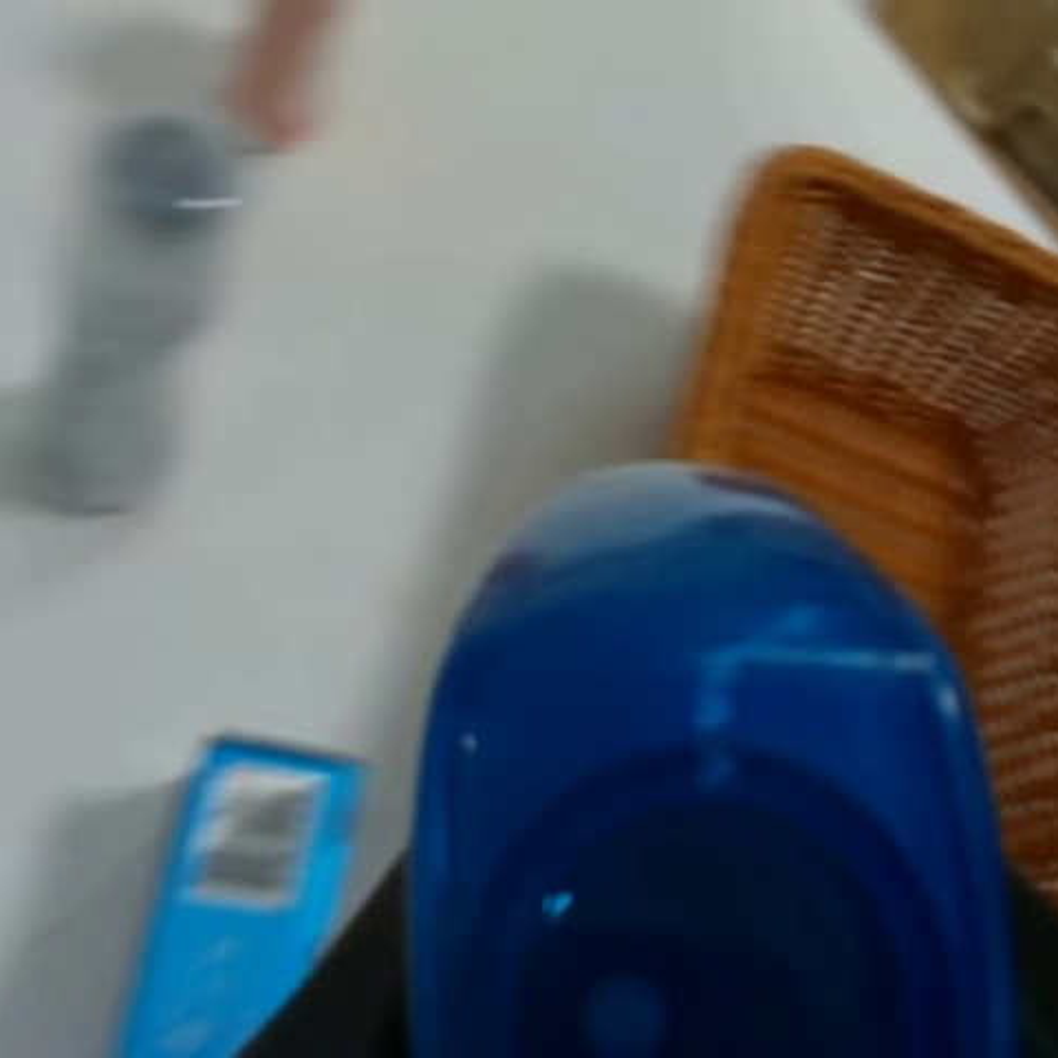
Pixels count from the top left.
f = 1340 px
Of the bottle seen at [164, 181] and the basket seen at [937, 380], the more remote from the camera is the basket.
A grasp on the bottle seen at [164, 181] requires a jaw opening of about 3.1 cm.
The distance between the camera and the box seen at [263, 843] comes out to 35.7 cm.
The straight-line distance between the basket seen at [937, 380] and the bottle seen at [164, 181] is 33.2 cm.
